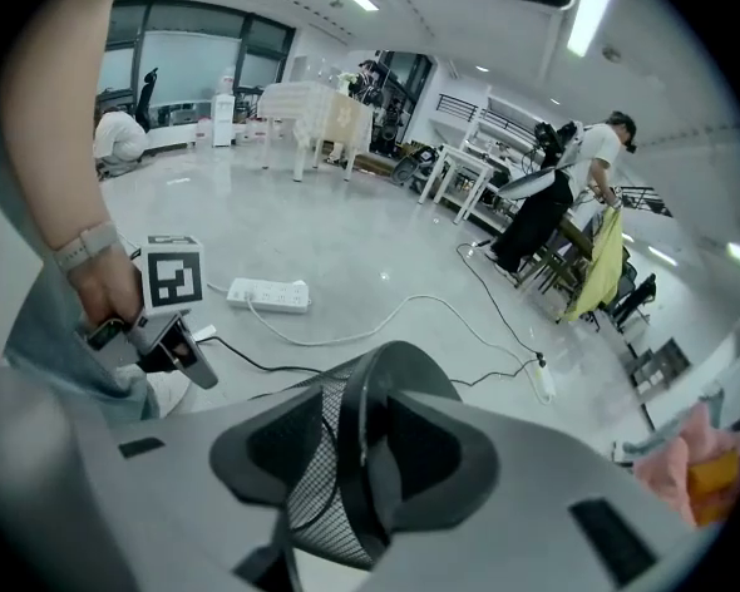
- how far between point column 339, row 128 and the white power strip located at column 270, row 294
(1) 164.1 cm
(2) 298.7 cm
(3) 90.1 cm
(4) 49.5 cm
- (1) 164.1 cm
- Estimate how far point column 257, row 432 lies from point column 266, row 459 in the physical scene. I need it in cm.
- 1.9 cm
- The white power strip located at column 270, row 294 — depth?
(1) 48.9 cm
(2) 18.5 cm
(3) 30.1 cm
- (1) 48.9 cm
